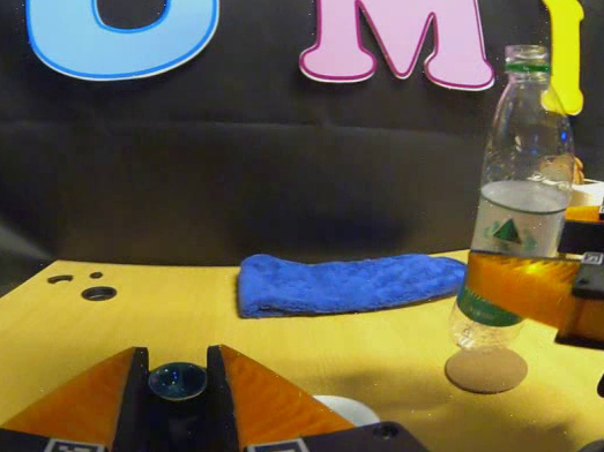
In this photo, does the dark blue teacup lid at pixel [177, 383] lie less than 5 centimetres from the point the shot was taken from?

no

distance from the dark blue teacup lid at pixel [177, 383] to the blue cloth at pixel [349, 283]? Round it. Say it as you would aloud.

forty-three centimetres

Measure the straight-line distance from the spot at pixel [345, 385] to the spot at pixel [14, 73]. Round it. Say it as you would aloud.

sixty-one centimetres

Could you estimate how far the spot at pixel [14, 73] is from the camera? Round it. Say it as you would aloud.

thirty-five centimetres

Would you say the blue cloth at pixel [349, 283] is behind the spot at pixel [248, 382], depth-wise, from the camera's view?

yes

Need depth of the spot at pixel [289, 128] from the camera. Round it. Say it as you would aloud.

forty-nine centimetres

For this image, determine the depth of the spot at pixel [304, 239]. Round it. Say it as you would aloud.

fifty-nine centimetres

